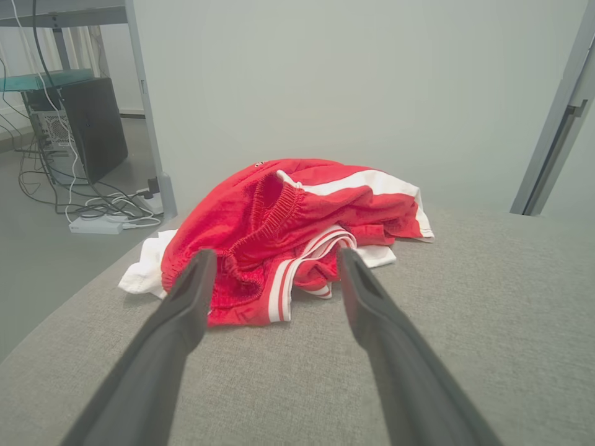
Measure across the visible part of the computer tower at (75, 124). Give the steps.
Physical span ≈ 42.4 cm
Edge pixels: (66, 84), (89, 183)
Span in pixels = √((89 - 66)² + (183 - 84)²) = 102 px
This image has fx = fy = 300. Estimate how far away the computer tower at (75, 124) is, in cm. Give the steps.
Distance from the camera = focal length · physical span / span in pixels = 300 · 42.4 / 102 = 124.7 cm
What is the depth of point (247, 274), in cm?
25.4
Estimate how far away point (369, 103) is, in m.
0.688
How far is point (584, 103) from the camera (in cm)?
58.2
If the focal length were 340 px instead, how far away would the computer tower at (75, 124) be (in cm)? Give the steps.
Distance from the camera = focal length · physical span / span in pixels = 340 · 42.4 / 102 = 141.3 cm
